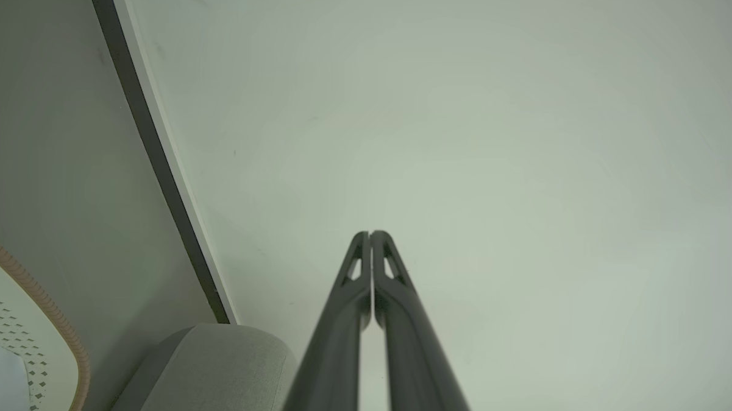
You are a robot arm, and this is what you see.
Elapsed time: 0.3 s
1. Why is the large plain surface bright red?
It isn't red; it's pale greenish-white.
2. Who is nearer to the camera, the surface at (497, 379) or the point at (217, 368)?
The point at (217, 368).
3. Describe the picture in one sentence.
A dark two-fingered gripper points toward a plain pale surface, with a rounded grey object and part of a light perforated item with a tan rim at the lower left.
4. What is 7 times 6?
It's 42.
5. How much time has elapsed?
The elapsed time is 0.3 s.
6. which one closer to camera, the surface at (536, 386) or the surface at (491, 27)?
The surface at (491, 27).
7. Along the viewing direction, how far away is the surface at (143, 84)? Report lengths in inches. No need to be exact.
23in.
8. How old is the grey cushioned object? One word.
Unknown
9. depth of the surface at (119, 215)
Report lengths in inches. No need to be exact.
23in.
